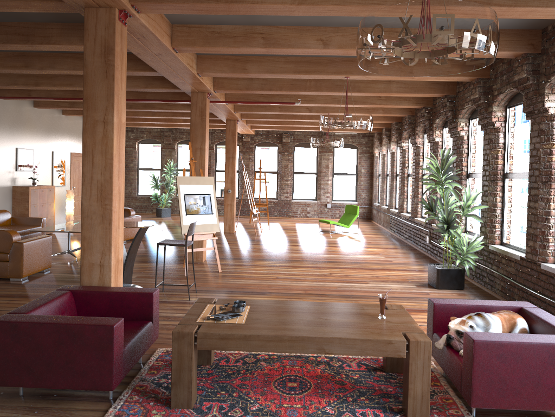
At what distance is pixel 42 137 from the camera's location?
12.3 m

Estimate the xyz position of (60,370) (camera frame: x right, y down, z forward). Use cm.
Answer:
(-146, 124, 323)

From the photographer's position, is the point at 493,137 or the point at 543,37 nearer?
the point at 543,37

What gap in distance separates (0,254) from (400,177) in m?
9.65

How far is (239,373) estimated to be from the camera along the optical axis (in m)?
3.88

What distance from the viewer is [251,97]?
33.2ft

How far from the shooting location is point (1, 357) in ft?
10.6

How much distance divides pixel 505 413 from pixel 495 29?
2595mm

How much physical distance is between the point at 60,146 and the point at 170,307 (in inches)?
360

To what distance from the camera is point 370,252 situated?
10422mm

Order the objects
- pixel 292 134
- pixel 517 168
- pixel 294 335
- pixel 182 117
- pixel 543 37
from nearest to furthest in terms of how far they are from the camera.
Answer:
pixel 294 335, pixel 543 37, pixel 517 168, pixel 182 117, pixel 292 134

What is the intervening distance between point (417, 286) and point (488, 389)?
164 inches

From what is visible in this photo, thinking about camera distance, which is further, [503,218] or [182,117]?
[182,117]

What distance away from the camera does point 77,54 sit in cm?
727

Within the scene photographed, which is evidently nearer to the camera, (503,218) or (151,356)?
(151,356)

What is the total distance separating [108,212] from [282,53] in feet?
9.61

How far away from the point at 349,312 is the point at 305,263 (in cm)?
509

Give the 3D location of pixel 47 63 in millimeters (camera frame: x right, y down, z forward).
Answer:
(-3484, -1864, 7287)

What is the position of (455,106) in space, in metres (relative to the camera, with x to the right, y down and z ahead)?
(3.16, -1.42, 8.53)

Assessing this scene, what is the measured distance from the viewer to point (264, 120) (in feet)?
47.6

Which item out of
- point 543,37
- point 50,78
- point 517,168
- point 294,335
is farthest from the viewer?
point 50,78

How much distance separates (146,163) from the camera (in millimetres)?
18262

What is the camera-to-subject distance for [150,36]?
16.9 ft
